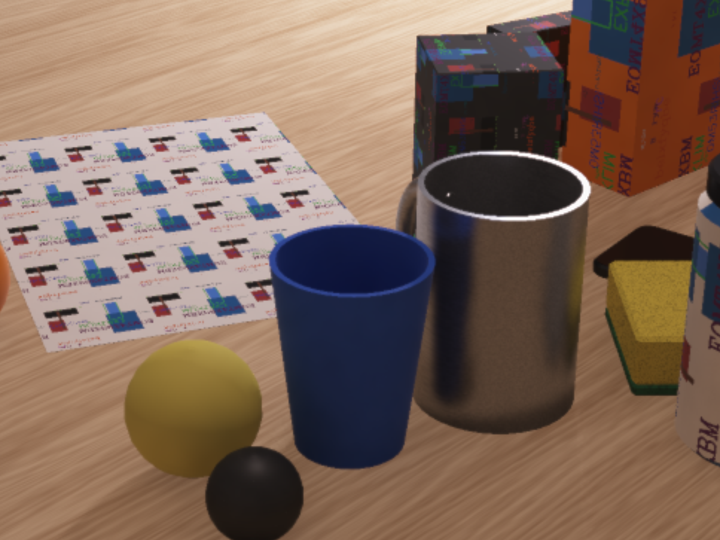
Figure out whether the point at (x=274, y=165) or the cup at pixel (x=350, y=338) is nearer the camera. Answer: The cup at pixel (x=350, y=338).
The ball at pixel (x=255, y=496) is how far from the point at (x=439, y=97)? Give it in centimeters. Roughly is fine. Answer: Around 29 cm.
Can you tell how far the ball at pixel (x=255, y=496) is from the camera? Give it in centimeters. Roughly is fine. Answer: Around 74 cm.
I want to know how far the point at (x=317, y=272) is from the cup at pixel (x=350, y=338). Give it in centimeters. Roughly is fine. Answer: Around 7 cm.
Less than 180 cm between the lens and the point at (x=15, y=213)? Answer: Yes.
From the viewpoint of this shot, is the point at (x=439, y=97) under 120 cm away? Answer: Yes.
Need depth of the point at (x=402, y=432) from the camera. Give it in centimeters. Roughly is fine. Answer: Around 83 cm.
What is the true 3D distance from the point at (x=402, y=432) to the point at (x=15, y=213)? Give it in centimeters. Roughly is fine. Answer: Around 35 cm.
